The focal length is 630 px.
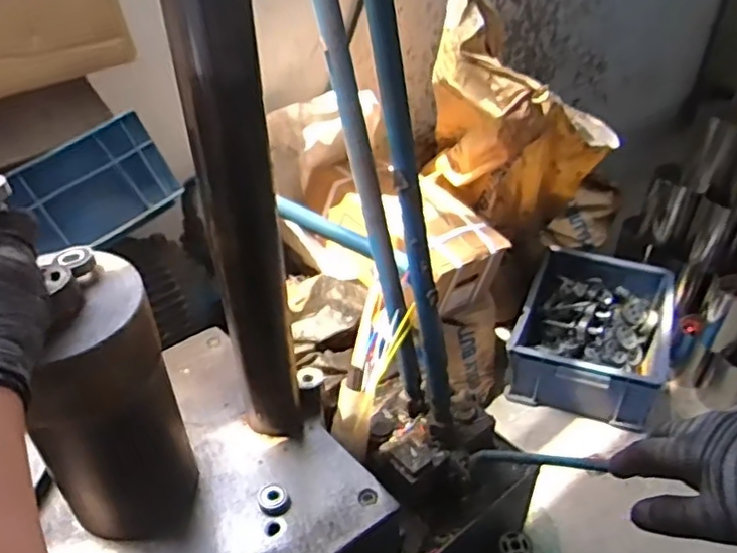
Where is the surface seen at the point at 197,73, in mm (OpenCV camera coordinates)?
(-124, -145, 480)

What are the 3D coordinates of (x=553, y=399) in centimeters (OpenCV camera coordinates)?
(37.0, 24.8, 125.5)

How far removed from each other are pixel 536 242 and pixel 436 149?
0.31m

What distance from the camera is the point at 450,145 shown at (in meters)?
1.38

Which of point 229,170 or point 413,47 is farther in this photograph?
point 413,47

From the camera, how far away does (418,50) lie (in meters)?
1.40

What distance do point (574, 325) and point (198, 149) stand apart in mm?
1016

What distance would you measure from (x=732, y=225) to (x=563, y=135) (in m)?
0.42

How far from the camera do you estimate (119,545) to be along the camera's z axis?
0.60m

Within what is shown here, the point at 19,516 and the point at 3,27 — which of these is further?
the point at 3,27

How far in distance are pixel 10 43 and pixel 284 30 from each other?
55.3 cm

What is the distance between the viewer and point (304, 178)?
1294 mm

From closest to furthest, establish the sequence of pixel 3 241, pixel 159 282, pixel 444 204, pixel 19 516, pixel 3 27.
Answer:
pixel 19 516 → pixel 3 241 → pixel 3 27 → pixel 159 282 → pixel 444 204

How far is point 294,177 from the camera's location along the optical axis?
4.218 ft

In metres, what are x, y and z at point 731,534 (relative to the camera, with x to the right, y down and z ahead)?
(0.219, 0.155, 0.368)

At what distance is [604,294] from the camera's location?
53.62 inches

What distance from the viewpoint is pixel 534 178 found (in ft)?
4.08

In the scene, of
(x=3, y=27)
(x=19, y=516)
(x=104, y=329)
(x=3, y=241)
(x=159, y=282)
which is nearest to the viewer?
(x=19, y=516)

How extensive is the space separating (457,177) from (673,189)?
466 millimetres

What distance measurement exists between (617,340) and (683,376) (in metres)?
0.16

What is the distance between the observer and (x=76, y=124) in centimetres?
80.0

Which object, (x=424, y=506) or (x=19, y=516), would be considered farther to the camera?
(x=424, y=506)

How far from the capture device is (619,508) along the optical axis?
1026 mm
